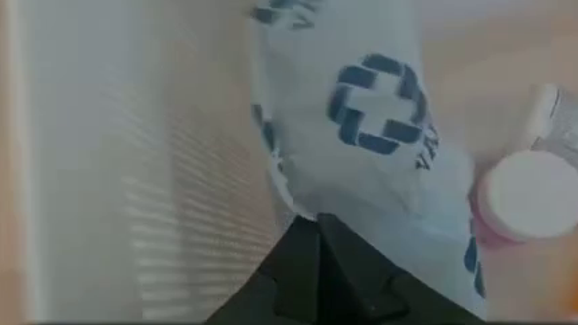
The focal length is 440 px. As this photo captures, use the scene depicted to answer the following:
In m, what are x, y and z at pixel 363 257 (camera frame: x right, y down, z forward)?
(0.014, 0.018, 0.082)

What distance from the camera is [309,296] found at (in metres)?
0.068

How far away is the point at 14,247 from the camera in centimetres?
30.9

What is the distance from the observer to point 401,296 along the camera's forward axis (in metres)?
0.067

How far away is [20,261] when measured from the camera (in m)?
0.305

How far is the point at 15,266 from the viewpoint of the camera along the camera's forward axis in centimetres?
30.5

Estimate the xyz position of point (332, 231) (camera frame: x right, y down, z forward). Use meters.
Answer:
(0.010, 0.015, 0.096)

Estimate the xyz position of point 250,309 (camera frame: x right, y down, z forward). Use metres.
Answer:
(-0.006, 0.021, 0.062)

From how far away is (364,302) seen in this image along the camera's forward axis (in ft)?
0.215

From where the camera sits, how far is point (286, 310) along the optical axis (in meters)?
0.062

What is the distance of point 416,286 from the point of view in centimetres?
7.1

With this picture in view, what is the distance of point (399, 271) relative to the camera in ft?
0.250
